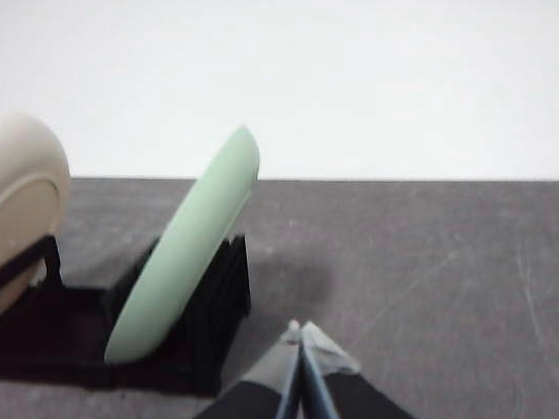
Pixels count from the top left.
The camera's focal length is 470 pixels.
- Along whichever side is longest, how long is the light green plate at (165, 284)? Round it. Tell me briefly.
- Around 7 inches long.
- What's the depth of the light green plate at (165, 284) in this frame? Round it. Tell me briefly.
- Close to 10 inches.
